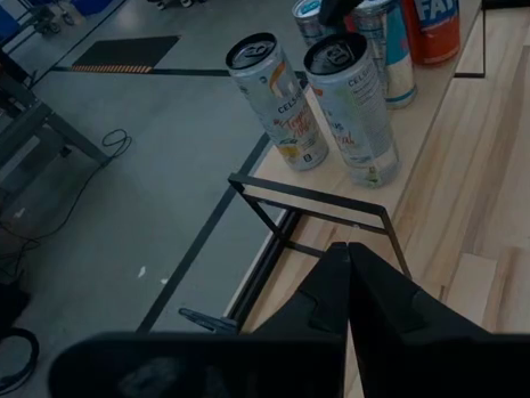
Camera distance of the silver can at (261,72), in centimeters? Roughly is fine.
About 34cm from the camera.
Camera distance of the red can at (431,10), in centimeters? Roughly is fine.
About 41cm from the camera.
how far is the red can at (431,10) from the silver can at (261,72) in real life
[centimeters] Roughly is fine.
I get 22cm.
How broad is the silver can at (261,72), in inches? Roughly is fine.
Something like 2in.
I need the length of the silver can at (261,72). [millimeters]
It's 156mm long.
